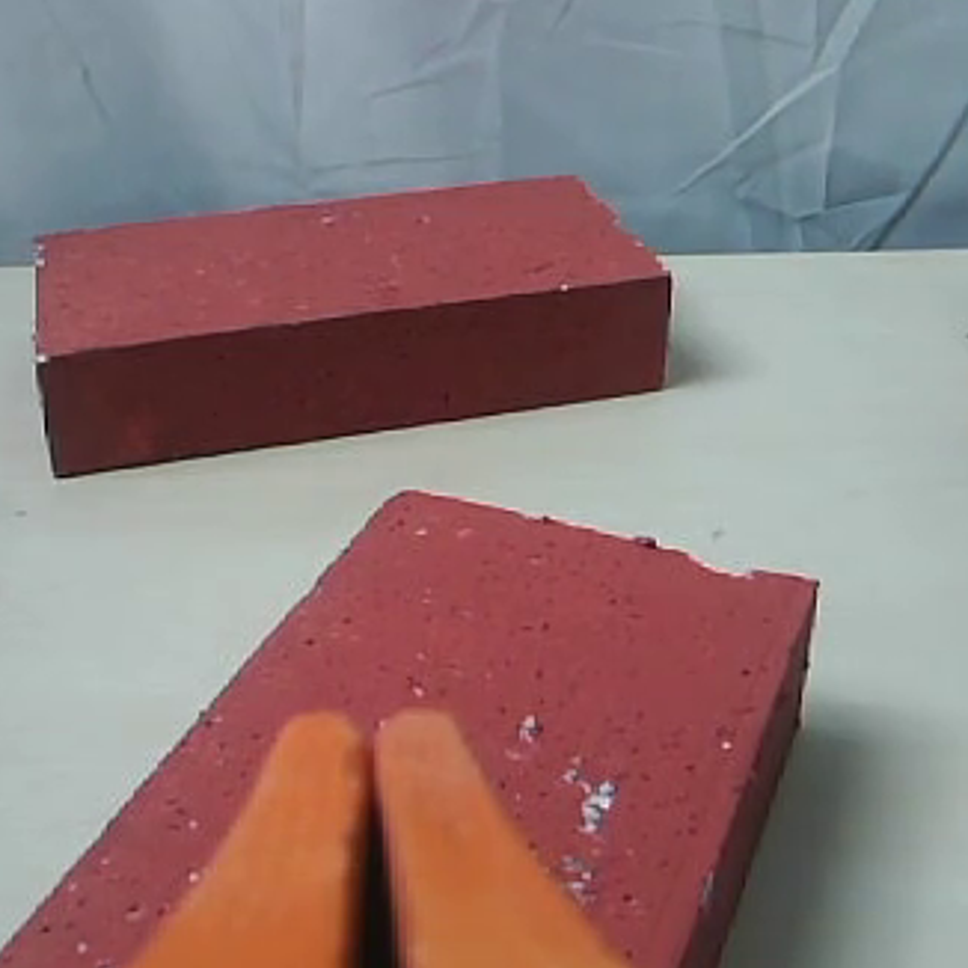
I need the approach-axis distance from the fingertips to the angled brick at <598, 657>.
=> 8.5 in.
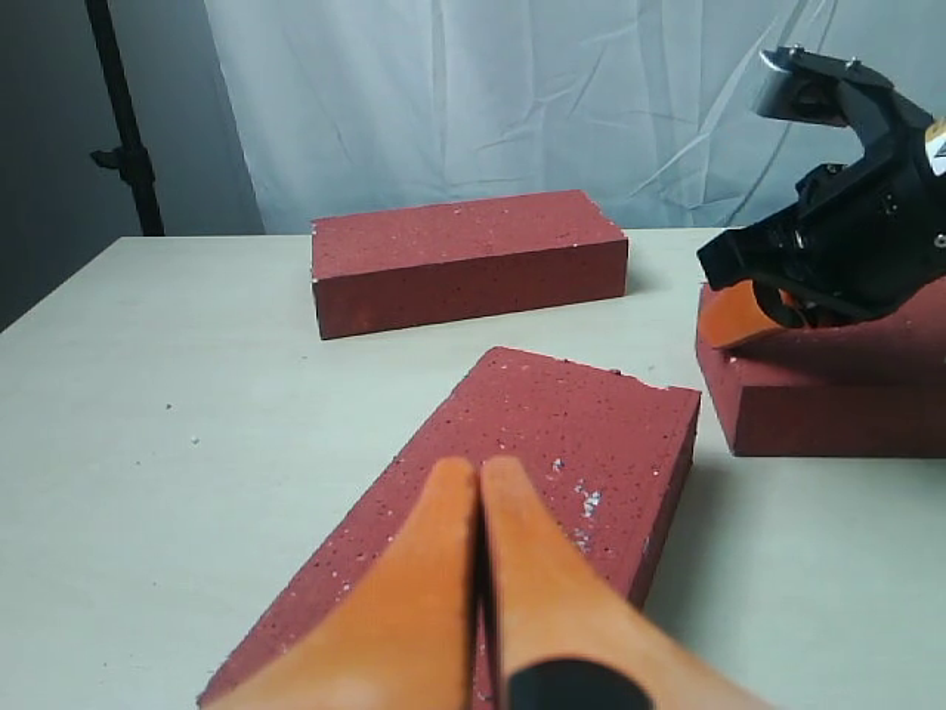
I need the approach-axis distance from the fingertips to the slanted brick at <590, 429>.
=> 8.4 in.
